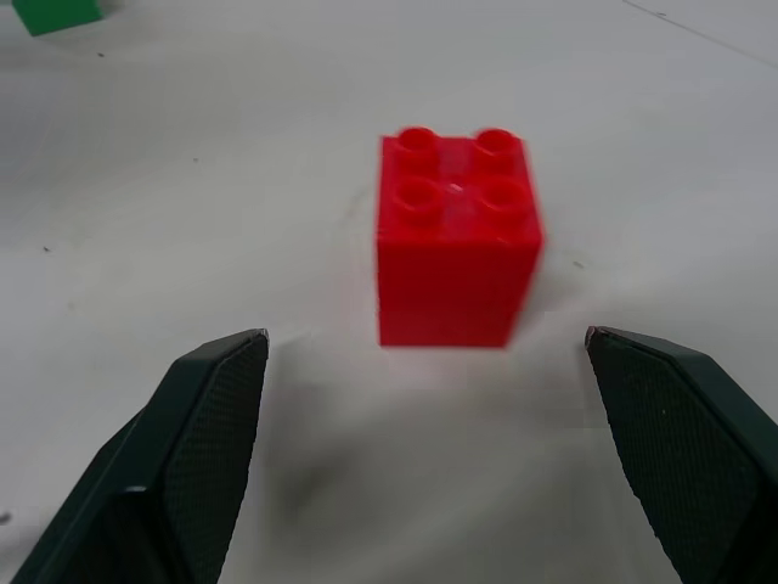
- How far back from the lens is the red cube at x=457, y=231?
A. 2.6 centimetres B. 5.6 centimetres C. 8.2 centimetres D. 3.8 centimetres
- C
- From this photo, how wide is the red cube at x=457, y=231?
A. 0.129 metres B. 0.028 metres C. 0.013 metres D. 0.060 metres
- B
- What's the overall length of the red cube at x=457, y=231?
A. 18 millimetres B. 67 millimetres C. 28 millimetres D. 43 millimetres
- D
